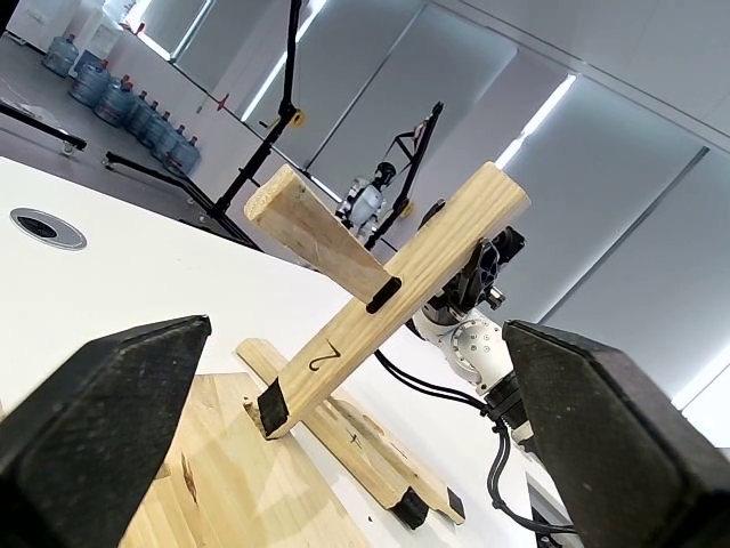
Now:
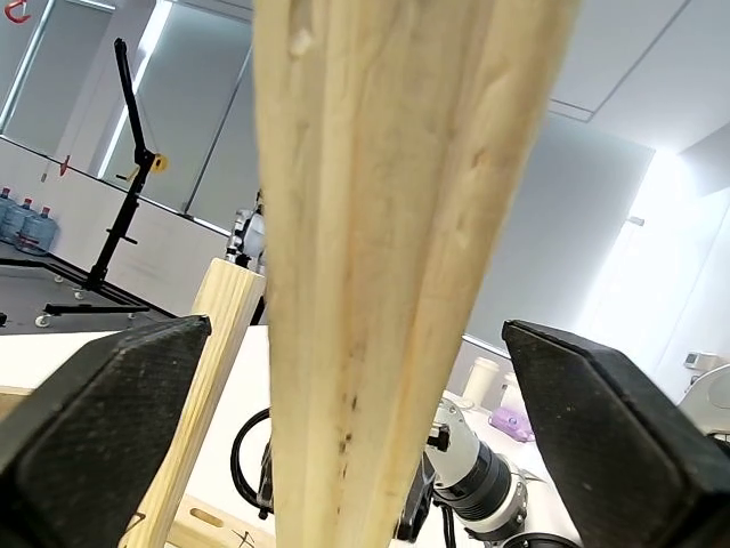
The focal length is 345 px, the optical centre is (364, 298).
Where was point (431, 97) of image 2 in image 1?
out of view
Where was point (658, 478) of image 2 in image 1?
on the gripper
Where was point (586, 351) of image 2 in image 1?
on the gripper
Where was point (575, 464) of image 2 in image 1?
on the gripper
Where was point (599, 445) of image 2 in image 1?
on the gripper
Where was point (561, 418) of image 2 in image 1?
on the gripper
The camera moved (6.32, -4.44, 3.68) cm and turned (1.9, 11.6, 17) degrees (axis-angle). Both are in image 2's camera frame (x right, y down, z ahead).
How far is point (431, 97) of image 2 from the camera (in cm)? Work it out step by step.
Match in image 1: out of view, so can't triangulate
Depth ≈ 6.5 cm
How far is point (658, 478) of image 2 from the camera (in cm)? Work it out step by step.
Match in image 1: it moves with the camera, so can't triangulate
Depth ≈ 5.9 cm
